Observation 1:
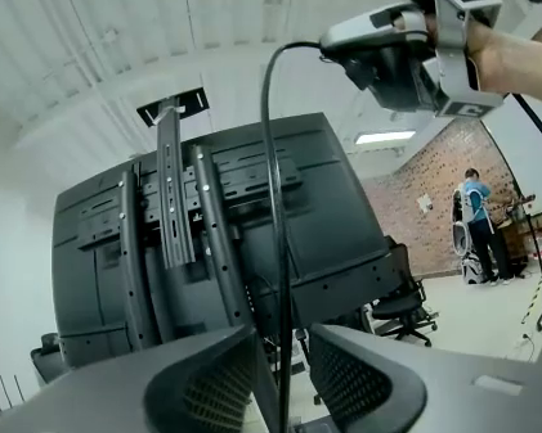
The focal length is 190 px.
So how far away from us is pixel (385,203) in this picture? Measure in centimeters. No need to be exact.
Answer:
About 431 cm
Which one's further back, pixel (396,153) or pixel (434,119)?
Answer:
Pixel (396,153)
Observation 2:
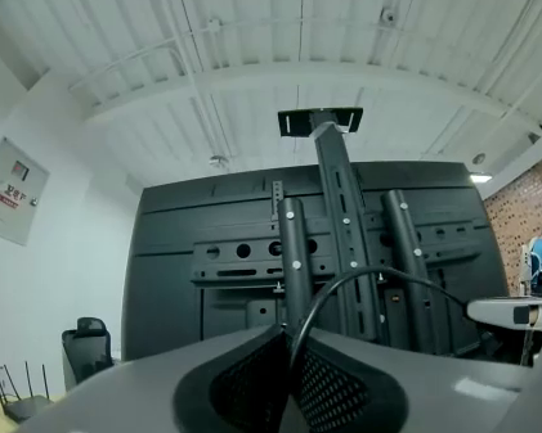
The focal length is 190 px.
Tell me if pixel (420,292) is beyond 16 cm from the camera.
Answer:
Yes
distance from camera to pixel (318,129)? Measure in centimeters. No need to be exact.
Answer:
About 48 cm
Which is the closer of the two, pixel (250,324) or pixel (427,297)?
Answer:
Pixel (427,297)
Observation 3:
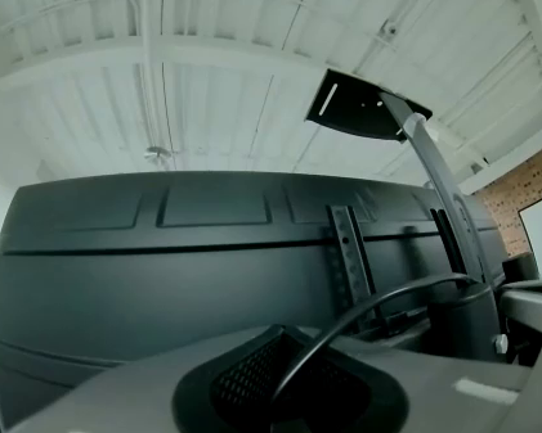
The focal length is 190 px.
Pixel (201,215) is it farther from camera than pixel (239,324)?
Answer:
Yes
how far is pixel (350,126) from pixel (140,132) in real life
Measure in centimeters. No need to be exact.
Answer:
About 177 cm
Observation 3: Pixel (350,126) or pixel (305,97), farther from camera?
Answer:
Pixel (305,97)
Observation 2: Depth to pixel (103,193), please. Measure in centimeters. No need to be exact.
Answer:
About 173 cm
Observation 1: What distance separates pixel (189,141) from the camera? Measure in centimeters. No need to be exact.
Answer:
About 67 cm
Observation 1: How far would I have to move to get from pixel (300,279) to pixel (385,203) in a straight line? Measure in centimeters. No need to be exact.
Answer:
About 472 cm
